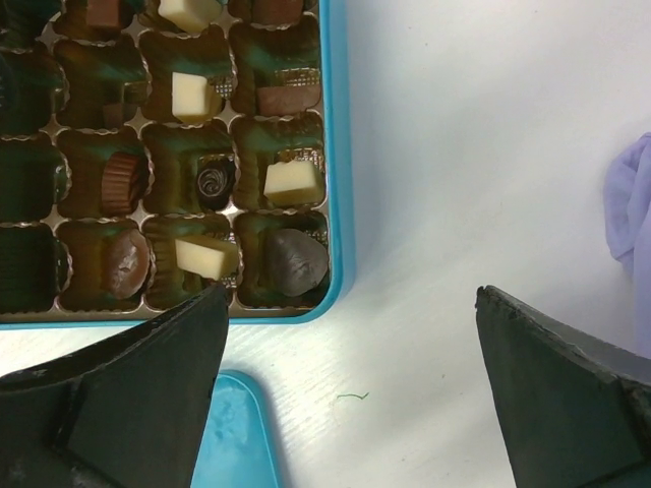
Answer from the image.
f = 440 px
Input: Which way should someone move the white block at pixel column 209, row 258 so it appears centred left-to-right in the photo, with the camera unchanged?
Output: right
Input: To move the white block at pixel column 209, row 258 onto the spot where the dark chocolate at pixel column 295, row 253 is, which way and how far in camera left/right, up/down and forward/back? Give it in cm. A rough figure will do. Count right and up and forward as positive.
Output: +4, +0, +0
